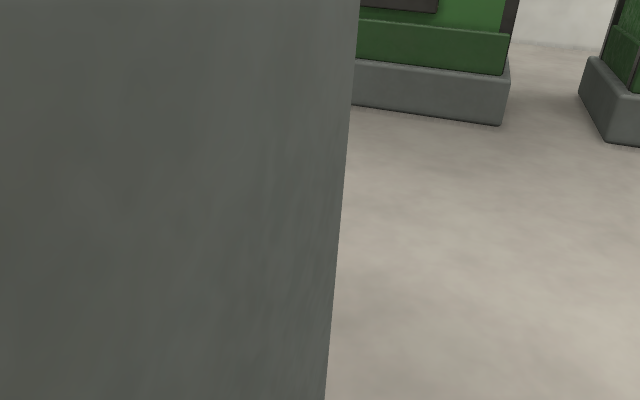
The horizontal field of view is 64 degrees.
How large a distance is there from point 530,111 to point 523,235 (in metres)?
1.30

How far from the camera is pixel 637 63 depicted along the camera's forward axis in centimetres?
208.7

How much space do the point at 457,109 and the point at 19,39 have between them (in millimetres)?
2344

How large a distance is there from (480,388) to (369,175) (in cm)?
93.4

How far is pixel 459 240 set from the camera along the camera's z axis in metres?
1.43

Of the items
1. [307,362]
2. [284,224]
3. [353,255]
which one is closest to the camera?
[284,224]

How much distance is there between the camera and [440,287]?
48.55 inches

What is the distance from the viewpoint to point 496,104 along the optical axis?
2.25m

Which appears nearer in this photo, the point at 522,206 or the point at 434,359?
the point at 434,359

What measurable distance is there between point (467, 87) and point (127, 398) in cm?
227.8

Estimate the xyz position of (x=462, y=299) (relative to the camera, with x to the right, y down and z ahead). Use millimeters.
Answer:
(335, 234, 1197)

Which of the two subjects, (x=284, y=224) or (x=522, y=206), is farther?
(x=522, y=206)

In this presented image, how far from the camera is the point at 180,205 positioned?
18.5cm

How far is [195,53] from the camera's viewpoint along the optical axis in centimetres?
17.5

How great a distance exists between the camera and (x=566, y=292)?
49.01 inches

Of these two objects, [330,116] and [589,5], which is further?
[589,5]

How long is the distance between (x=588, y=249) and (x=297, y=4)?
55.66 inches

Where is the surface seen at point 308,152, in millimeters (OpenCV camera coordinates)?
(-8, -31, 336)

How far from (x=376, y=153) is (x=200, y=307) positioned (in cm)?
177.1

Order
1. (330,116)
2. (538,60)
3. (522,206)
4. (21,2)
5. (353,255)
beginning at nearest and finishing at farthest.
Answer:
(21,2) < (330,116) < (353,255) < (522,206) < (538,60)

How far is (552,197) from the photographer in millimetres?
1706

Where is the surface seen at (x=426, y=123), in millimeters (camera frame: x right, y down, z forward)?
(482, -346, 2301)

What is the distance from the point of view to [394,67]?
2319mm
